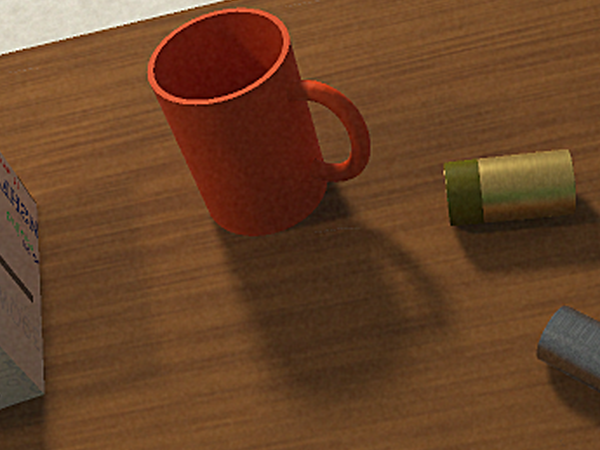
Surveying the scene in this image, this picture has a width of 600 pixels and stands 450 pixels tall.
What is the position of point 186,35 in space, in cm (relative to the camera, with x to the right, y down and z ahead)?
(-5.9, -9.9, 42.8)

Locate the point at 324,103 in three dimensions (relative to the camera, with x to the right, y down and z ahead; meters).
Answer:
(0.011, -0.058, 0.394)

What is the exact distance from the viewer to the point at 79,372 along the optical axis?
0.423 meters

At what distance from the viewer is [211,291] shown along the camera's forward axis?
43.8 centimetres

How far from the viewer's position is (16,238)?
1.487 feet

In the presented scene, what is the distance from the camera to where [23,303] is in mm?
431

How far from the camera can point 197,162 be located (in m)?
0.422

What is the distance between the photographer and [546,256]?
407 millimetres

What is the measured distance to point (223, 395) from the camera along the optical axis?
1.299ft

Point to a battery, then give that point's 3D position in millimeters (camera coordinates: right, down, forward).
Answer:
(510, 188), at (102, -18, 402)

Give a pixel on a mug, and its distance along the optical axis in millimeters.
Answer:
[253, 127], 397 millimeters

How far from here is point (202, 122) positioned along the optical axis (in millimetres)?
392
